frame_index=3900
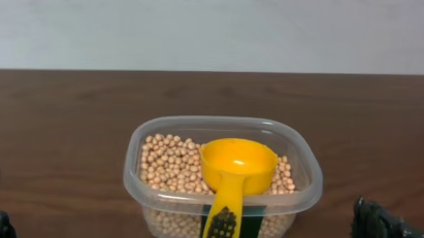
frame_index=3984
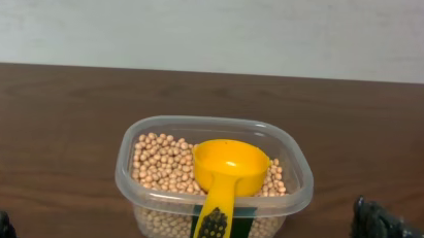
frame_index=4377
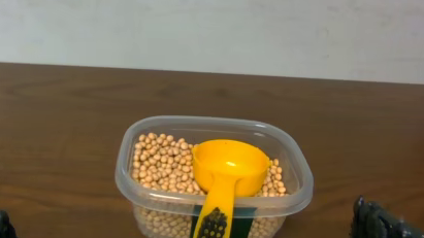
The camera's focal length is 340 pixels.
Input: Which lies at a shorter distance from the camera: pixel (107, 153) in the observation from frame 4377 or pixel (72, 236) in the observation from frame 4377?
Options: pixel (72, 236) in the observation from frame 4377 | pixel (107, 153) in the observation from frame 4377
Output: pixel (72, 236) in the observation from frame 4377
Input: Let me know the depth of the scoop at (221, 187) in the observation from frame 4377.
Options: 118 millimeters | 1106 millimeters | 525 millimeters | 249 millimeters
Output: 249 millimeters
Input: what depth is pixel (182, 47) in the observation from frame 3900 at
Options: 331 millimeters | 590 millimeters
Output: 590 millimeters
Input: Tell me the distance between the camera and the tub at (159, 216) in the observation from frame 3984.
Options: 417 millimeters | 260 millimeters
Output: 260 millimeters
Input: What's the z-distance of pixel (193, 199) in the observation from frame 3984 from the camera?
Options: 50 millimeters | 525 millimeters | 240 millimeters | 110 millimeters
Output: 240 millimeters
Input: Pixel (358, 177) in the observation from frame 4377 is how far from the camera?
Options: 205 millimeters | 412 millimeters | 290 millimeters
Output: 412 millimeters
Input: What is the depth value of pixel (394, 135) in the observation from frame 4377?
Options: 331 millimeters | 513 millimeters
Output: 513 millimeters
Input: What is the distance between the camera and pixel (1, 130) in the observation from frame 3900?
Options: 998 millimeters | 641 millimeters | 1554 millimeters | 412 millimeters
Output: 412 millimeters
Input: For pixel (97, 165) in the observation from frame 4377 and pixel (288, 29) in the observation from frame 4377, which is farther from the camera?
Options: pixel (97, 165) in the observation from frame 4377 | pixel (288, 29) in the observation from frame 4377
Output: pixel (288, 29) in the observation from frame 4377
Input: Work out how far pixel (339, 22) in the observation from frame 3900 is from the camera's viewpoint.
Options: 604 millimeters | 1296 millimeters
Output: 604 millimeters
